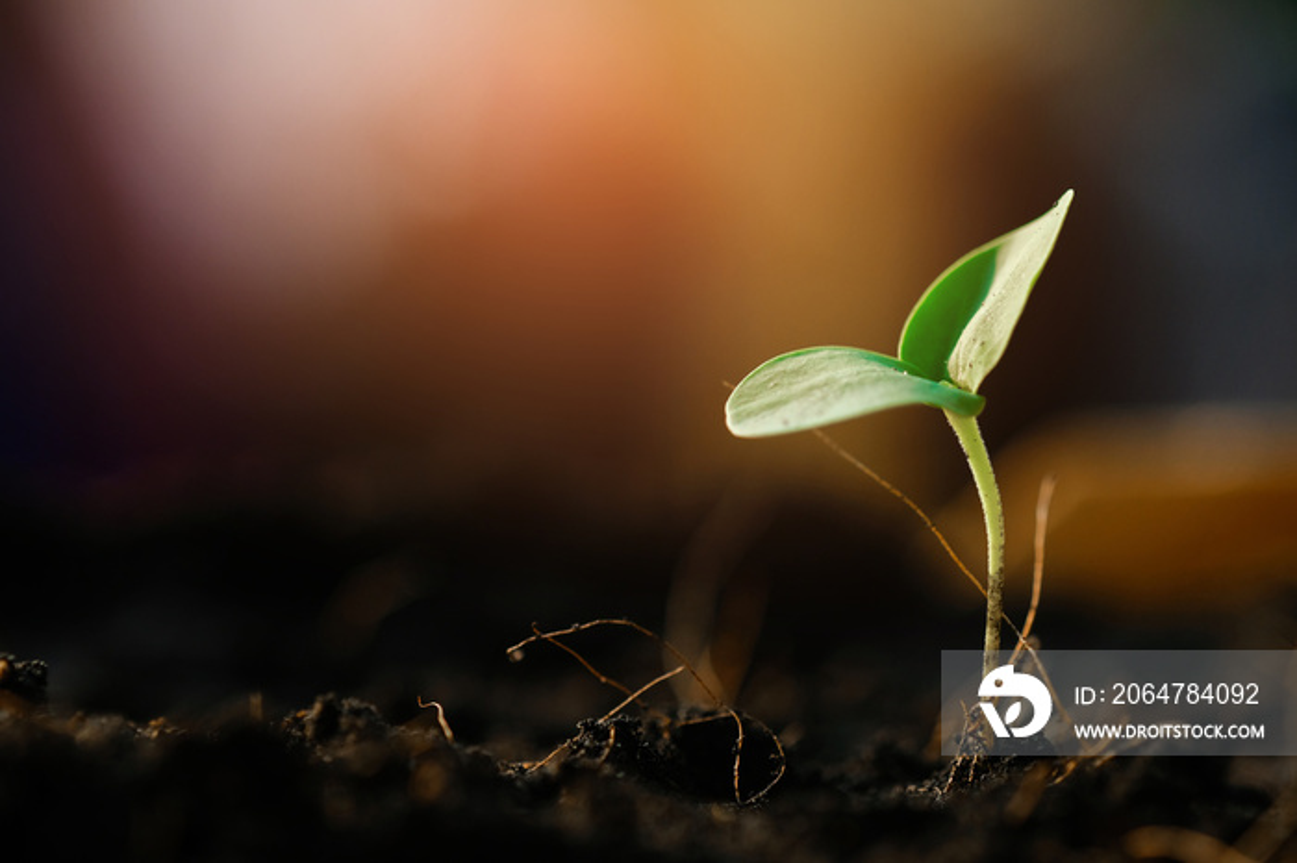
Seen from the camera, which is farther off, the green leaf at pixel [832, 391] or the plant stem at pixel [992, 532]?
That's the plant stem.
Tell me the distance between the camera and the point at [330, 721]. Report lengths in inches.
Somewhere near 5.8 inches.
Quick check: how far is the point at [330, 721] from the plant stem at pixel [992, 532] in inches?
It's about 3.2 inches.
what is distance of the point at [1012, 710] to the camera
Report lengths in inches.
About 6.2 inches from the camera.
